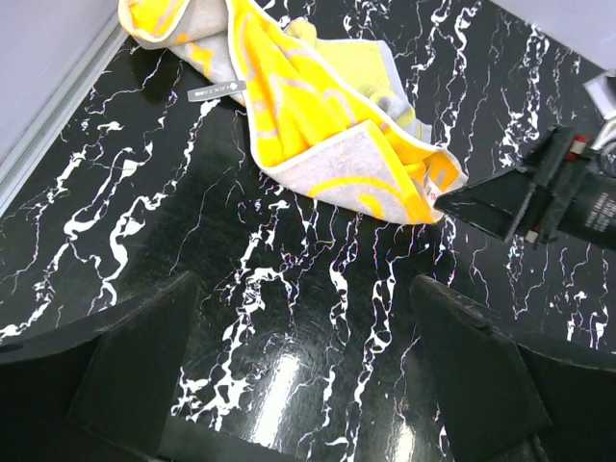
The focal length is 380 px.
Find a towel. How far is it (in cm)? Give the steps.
Position in the image: (323, 140)
Endpoints: (251, 152), (318, 53)
Span in pixels = sqrt((318 - 251)**2 + (152 - 53)**2) = 120 px
Real span ~ 13.2 cm
Depth = focal length * real span / span in pixels = 380 * 13.2 / 120 = 41.8 cm
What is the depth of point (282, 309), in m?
0.38
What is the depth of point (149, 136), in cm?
38.9
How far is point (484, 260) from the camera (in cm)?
46.5
